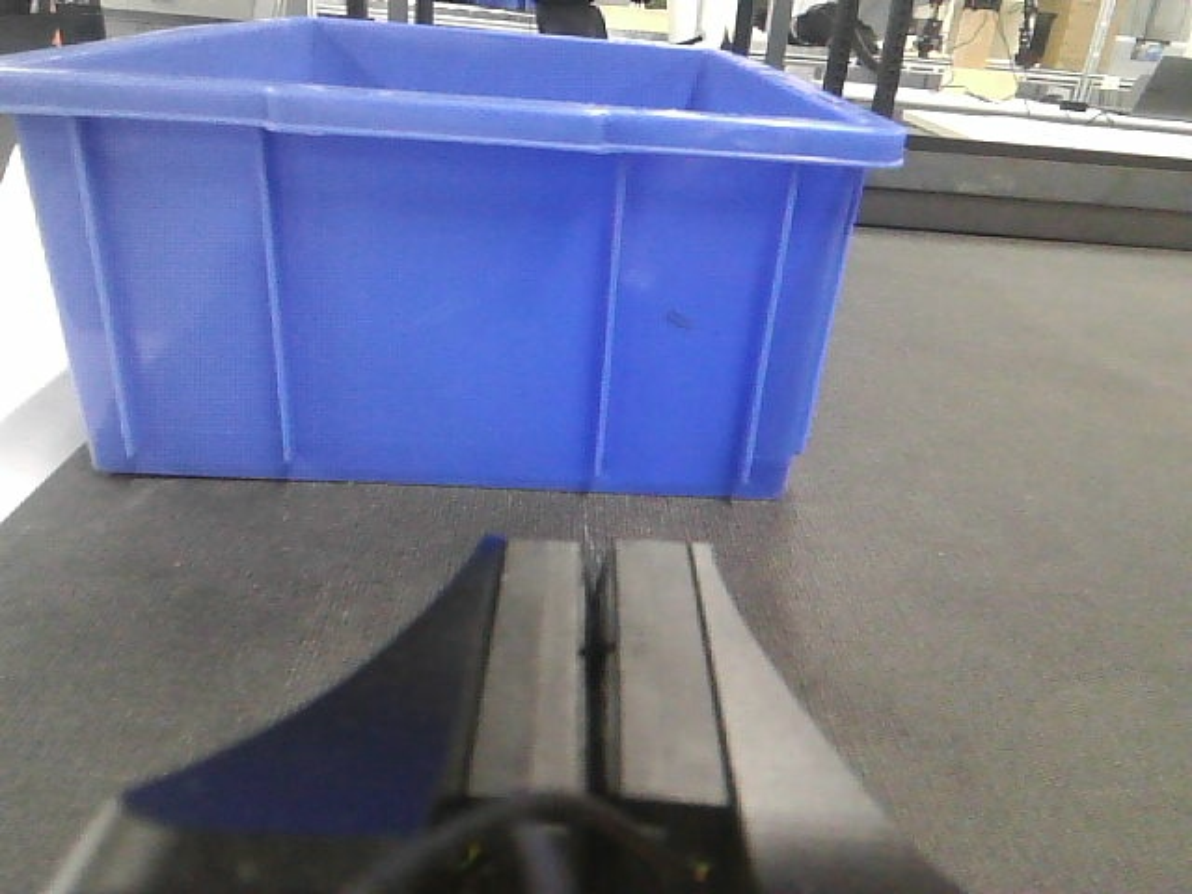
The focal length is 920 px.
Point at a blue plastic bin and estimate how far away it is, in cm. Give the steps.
Position in the image: (354, 250)
Endpoints: (44, 239), (840, 270)
Apparent span = sqrt((840 - 44)^2 + (270 - 239)^2) = 797 px
Real span: about 31.2 cm
Distance from the camera = focal length * real span / apparent span = 920 * 31.2 / 797 = 36.0 cm
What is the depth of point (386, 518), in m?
0.387
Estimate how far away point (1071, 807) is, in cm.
27.4
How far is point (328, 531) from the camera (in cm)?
37.5
